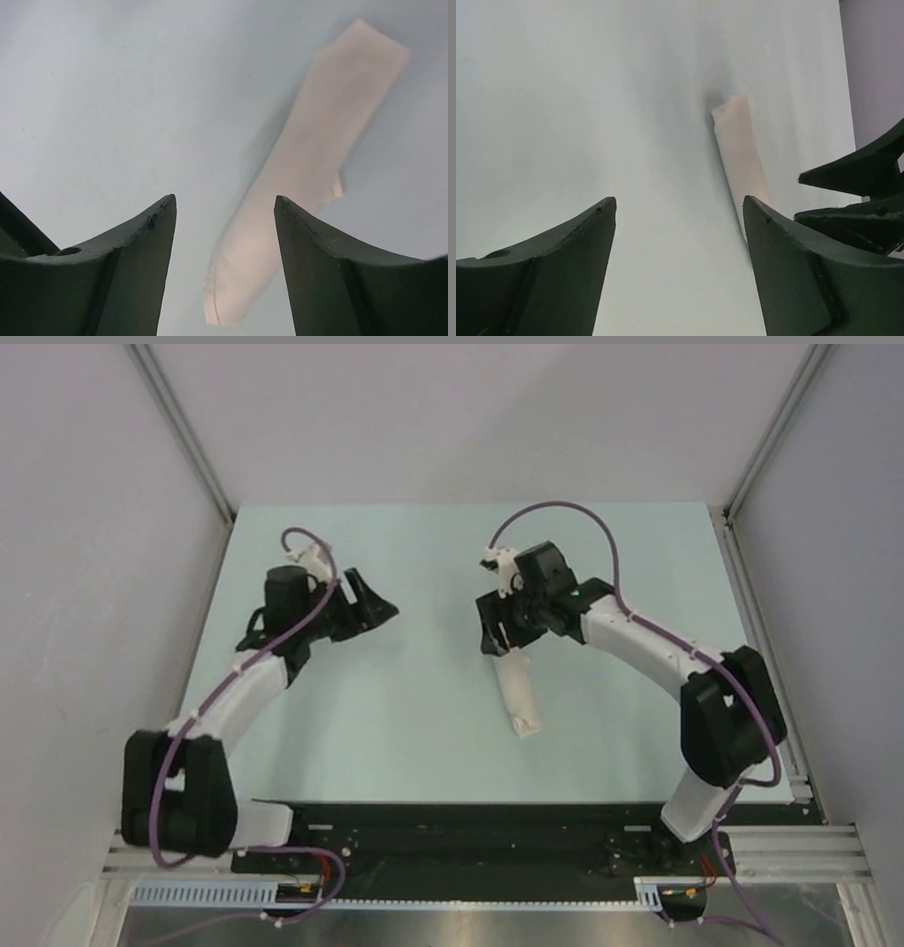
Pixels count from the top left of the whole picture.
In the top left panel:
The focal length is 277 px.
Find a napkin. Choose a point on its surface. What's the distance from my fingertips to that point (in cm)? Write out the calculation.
Where the fingertips would meet: pixel (223, 196), depth ≈ 14.9 cm
Napkin: pixel (301, 190), depth ≈ 26.1 cm
Forward = object depth − fingertip depth = 26.1 − 14.9 = 11.2 cm
Right of the fingertips ≈ 7.2 cm
Down from the fingertips ≈ 0.7 cm
Total distance = √(forward² + right² + down²) = √(11.2² + 7.2² + 0.7²) = 13.3 cm
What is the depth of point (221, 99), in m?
0.267
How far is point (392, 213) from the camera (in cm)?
24.2
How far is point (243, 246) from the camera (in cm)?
28.2
